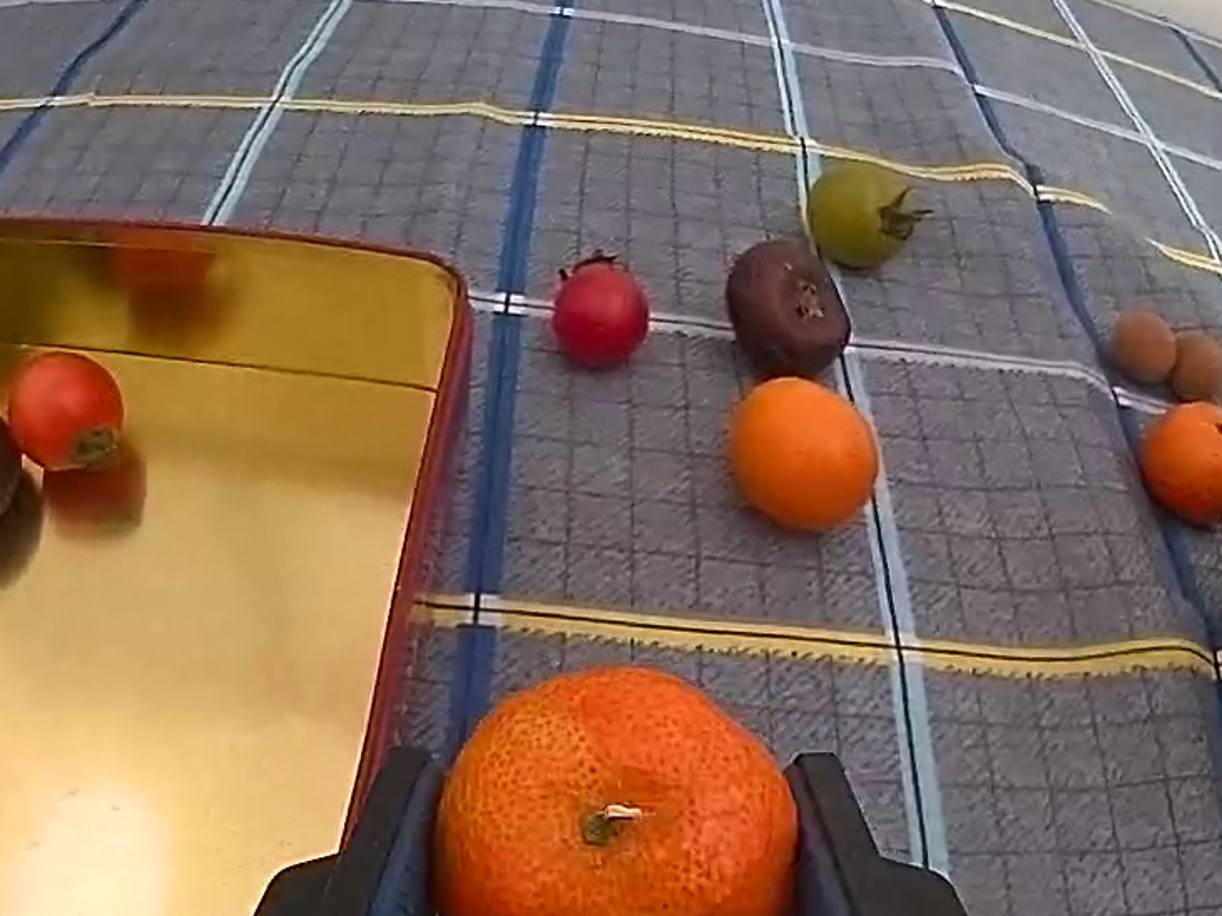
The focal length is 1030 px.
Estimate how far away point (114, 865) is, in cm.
19.0
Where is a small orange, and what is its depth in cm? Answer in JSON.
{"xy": [1199, 463], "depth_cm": 27.4}
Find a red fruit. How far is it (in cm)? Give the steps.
Position in the image: (600, 313)
Edges: (593, 368), (608, 255)
Span in pixels = √((608 − 593)² + (368 − 255)²) = 114 px
Real span ≈ 3.3 cm
Distance = focal length × real span / span in pixels = 1030 × 3.3 / 114 = 29.8 cm
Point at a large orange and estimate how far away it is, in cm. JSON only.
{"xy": [617, 841], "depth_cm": 9.3}
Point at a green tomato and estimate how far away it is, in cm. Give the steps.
Position in the image: (861, 213)
Edges: (817, 176), (899, 248)
Span in pixels = √((899 − 817)² + (248 − 176)²) = 109 px
Real span ≈ 3.6 cm
Distance = focal length × real span / span in pixels = 1030 × 3.6 / 109 = 34.0 cm
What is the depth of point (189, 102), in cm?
36.4
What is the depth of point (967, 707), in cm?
24.0
